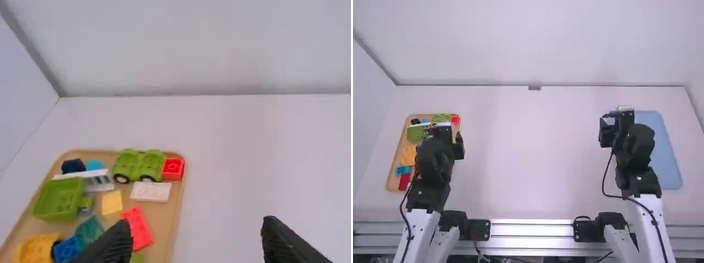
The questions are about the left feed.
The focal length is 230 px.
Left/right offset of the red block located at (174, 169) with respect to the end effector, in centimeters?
Probably 3.8 centimeters to the left.

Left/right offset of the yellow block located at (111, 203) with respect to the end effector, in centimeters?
Probably 13.6 centimeters to the left.

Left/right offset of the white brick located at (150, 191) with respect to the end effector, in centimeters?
Probably 7.6 centimeters to the left.

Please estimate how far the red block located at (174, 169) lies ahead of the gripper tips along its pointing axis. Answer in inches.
The red block located at (174, 169) is 10.7 inches ahead.

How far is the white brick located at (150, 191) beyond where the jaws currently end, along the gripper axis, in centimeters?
About 24.4 centimeters along the axis.

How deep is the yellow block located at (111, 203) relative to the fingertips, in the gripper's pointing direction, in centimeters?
Roughly 22.4 centimeters.

